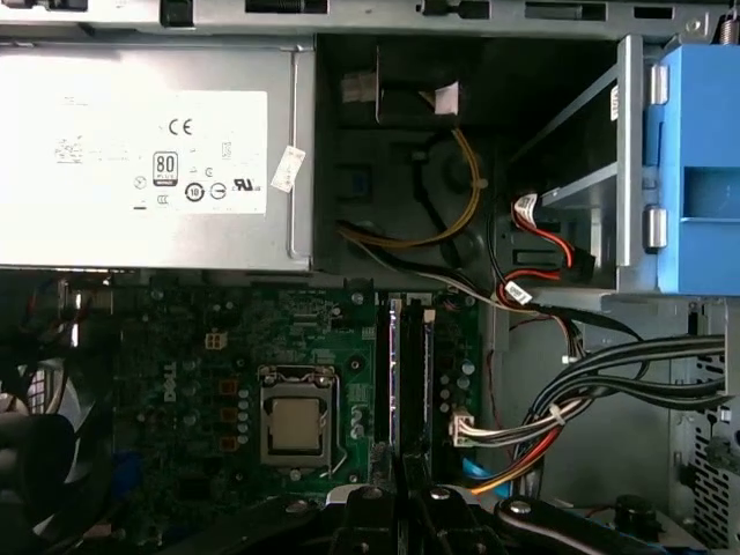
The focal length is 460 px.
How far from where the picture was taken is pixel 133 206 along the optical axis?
15.8cm

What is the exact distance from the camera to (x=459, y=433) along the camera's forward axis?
27.5cm

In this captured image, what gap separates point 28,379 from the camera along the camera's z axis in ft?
0.644

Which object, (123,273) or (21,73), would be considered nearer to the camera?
(21,73)

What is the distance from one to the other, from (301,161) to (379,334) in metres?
0.158

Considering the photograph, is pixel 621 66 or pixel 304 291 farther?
pixel 304 291

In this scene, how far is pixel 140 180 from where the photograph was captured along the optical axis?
158 millimetres

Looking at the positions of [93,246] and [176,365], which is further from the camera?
[176,365]

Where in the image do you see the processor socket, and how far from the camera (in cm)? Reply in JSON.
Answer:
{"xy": [298, 422], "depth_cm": 29.3}

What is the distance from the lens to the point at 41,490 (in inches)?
7.77

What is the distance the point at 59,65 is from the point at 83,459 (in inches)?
7.38

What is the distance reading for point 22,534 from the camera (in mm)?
192

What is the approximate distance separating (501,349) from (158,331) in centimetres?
22.5

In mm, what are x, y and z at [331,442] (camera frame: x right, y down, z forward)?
(-24, 102, 296)

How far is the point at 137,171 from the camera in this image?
6.20 inches

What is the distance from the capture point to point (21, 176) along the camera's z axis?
0.157 m

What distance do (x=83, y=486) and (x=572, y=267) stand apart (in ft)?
0.889

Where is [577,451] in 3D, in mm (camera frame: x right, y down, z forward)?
(148, 119, 321)
